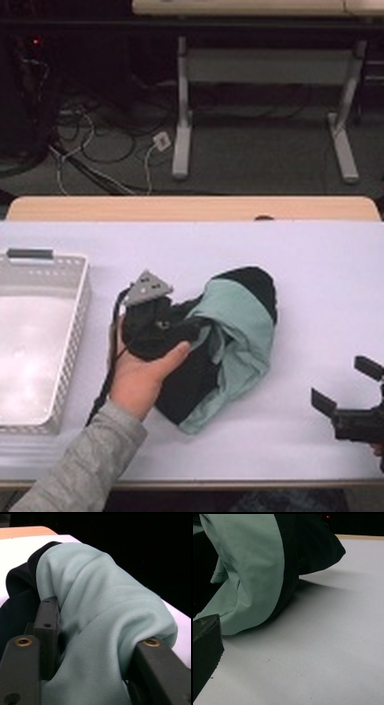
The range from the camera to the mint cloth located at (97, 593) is 0.096 m.
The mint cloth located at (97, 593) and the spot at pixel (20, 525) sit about 1.411 m from each other.
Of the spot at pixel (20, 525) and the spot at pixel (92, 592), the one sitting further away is the spot at pixel (20, 525).
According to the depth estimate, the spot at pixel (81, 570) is 0.109 m from the camera.
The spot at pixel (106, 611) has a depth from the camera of 0.084 m.
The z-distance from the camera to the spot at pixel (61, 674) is 0.077 m.
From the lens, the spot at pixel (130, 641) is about 0.078 m away.
